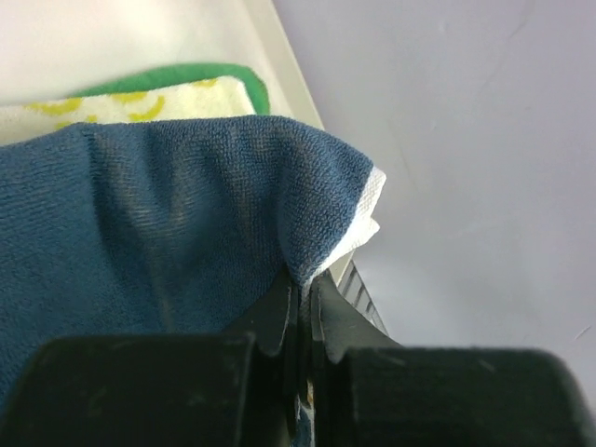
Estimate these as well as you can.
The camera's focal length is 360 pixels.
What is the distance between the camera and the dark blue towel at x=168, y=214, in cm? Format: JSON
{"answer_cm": 15.0}
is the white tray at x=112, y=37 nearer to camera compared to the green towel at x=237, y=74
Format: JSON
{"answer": true}
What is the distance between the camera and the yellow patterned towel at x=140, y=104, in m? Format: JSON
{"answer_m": 0.184}
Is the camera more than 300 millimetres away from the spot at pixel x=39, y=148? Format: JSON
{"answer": false}
